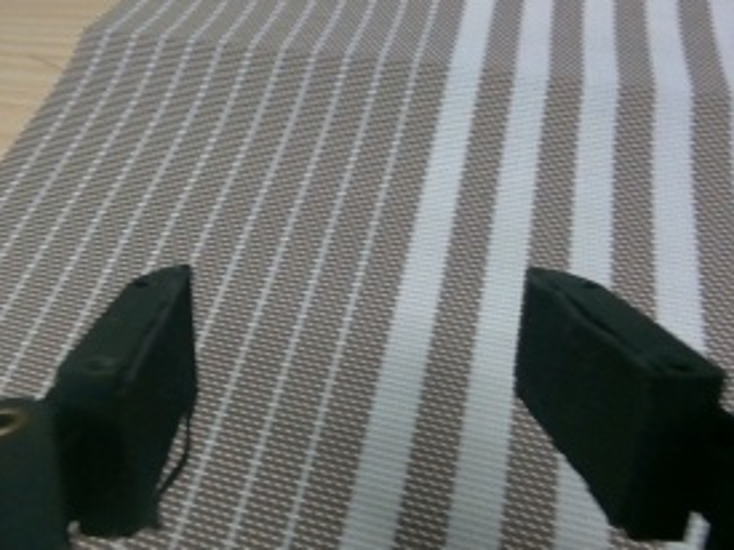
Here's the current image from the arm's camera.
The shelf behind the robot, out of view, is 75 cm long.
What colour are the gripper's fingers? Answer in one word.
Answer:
Black
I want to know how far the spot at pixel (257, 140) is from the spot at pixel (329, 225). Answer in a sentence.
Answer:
It's about 2 inches.
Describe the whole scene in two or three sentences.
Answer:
A woven, grey-brown mat with pale stripes fills most of the view, with thin stripes on the left and wide ones on the right. A bit of light wood-like surface shows at the top left corner. Two dark gripper fingers stick into the view from the lower left and lower right.
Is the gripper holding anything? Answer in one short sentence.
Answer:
No, there is nothing between its fingers.
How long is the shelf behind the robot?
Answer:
75 cm
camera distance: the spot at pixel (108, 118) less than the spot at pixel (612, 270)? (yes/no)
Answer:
No.
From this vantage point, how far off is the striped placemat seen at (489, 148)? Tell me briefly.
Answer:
Depth: 8 inches.
